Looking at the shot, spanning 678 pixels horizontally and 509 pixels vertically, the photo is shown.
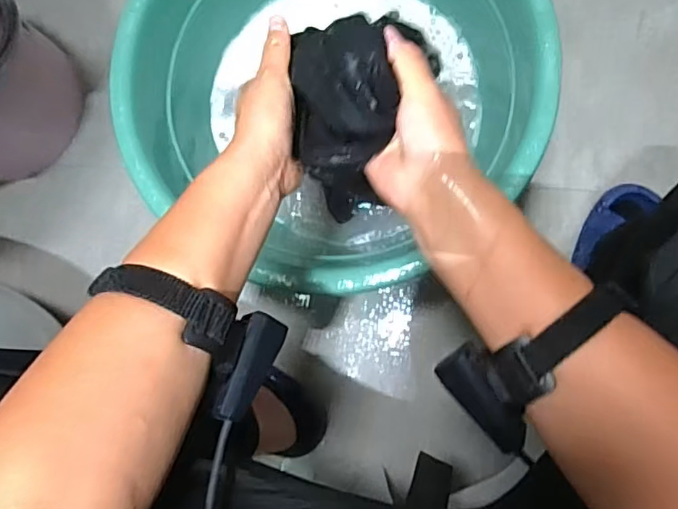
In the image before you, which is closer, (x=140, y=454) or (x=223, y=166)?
(x=140, y=454)

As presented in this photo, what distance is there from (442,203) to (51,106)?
2.392 ft

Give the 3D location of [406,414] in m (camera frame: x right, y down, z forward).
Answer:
(0.097, 0.220, 0.813)

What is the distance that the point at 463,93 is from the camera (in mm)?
807

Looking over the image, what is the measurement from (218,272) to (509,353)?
188 mm

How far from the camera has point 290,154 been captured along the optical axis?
0.424 metres

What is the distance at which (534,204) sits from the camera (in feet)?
2.692

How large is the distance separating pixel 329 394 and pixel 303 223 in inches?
9.70

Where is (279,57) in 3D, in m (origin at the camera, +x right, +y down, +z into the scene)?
(-0.046, -0.156, 0.429)

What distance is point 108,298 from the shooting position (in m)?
0.323

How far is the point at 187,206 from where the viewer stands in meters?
0.373

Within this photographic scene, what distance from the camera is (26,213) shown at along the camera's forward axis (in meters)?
0.911

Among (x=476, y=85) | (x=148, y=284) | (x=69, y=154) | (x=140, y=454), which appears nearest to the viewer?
(x=140, y=454)

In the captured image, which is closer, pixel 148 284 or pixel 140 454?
pixel 140 454

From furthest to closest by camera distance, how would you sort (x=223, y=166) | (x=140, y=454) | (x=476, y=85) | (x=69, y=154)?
1. (x=69, y=154)
2. (x=476, y=85)
3. (x=223, y=166)
4. (x=140, y=454)

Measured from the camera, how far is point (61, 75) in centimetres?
86.3

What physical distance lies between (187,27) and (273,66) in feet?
1.242

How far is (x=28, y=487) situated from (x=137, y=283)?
112 millimetres

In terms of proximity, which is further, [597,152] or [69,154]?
[69,154]

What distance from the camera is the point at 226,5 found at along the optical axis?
760 mm

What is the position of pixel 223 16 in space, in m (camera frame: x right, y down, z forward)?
(-0.161, -0.337, 0.765)

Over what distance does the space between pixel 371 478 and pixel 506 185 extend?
450mm

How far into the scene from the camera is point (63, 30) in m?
0.932
